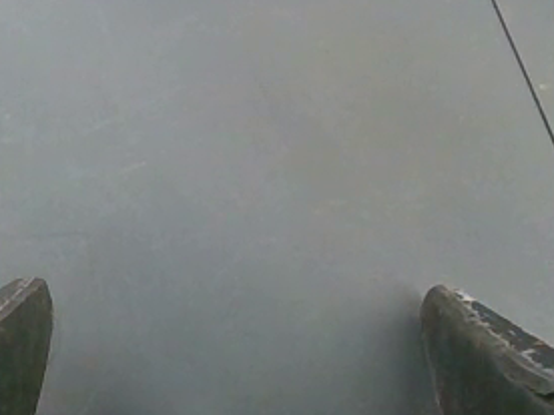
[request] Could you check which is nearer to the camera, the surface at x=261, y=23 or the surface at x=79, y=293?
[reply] The surface at x=79, y=293.
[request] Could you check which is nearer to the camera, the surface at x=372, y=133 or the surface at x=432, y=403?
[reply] The surface at x=432, y=403.
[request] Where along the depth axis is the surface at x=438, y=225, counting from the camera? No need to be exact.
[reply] About 7 in.
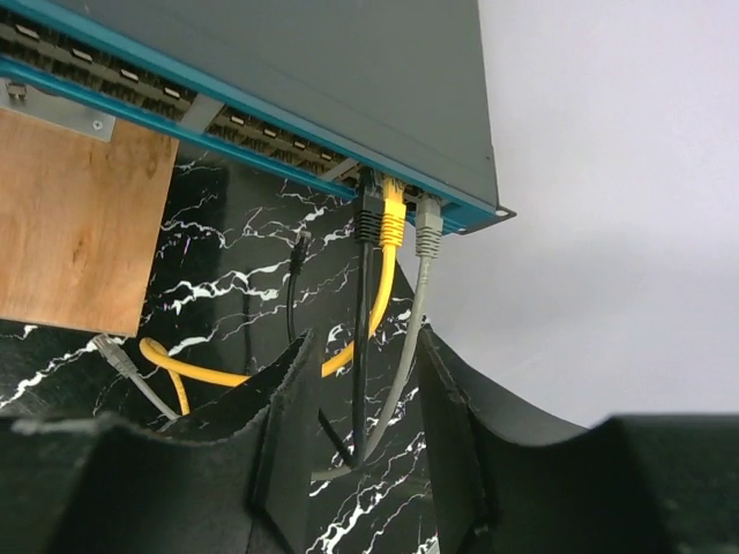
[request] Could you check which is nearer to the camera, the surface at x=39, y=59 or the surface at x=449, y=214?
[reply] The surface at x=39, y=59.
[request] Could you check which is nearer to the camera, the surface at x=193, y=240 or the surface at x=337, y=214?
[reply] The surface at x=193, y=240.
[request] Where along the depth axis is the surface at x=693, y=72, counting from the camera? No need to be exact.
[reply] About 12 in.
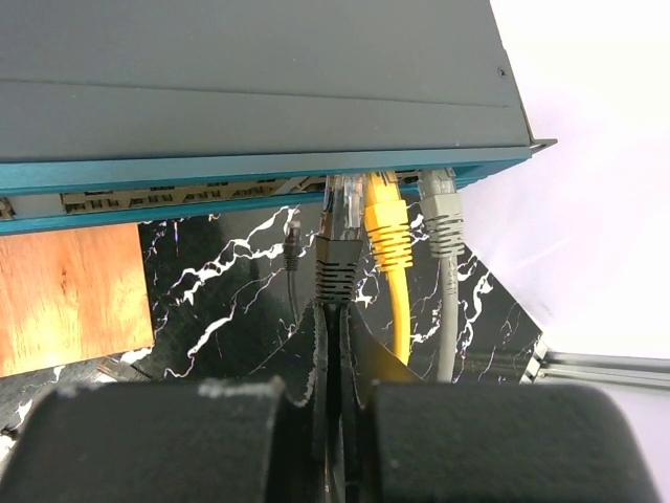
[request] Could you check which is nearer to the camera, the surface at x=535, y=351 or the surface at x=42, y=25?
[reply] The surface at x=42, y=25.
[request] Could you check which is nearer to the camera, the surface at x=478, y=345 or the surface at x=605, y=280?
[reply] The surface at x=605, y=280.
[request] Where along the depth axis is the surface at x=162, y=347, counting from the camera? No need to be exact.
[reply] About 14 in.
